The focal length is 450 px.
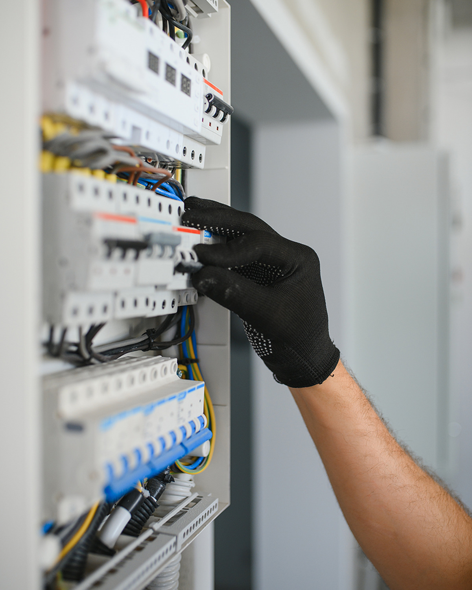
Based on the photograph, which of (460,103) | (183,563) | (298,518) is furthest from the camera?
(460,103)

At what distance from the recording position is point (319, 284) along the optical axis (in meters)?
0.63

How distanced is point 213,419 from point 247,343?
1298 mm

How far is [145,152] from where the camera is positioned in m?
0.49

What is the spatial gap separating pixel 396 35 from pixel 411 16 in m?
0.13

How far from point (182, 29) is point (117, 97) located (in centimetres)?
24

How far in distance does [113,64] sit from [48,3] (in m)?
0.09

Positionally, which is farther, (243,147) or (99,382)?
(243,147)

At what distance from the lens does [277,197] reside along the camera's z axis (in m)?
1.88

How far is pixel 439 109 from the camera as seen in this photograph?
3.10m

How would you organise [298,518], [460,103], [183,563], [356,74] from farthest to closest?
1. [460,103]
2. [356,74]
3. [298,518]
4. [183,563]

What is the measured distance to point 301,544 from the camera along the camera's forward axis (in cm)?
178

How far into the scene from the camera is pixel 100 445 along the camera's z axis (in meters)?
0.35

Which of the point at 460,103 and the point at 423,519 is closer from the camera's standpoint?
the point at 423,519

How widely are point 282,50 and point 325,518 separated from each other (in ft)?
5.29

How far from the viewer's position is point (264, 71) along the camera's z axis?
4.10 feet

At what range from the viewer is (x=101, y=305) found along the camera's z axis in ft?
1.29

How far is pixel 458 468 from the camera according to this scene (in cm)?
304

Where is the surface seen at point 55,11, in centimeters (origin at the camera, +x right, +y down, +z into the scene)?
(-15, -23, 37)

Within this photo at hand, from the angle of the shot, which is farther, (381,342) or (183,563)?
(381,342)

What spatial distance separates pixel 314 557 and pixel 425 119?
2397 mm

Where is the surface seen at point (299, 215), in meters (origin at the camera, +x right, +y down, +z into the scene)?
(0.26, -0.32, 1.85)

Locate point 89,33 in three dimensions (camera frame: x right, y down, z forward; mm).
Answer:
(-113, -201, 347)
